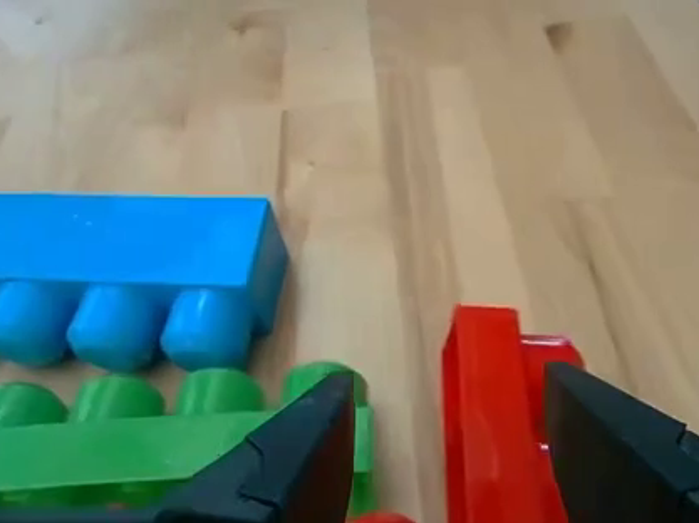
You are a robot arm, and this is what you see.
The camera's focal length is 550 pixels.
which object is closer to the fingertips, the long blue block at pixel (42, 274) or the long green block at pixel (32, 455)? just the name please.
long green block
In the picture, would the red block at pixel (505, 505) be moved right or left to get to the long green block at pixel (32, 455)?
left
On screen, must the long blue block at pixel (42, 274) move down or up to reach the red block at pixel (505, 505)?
down
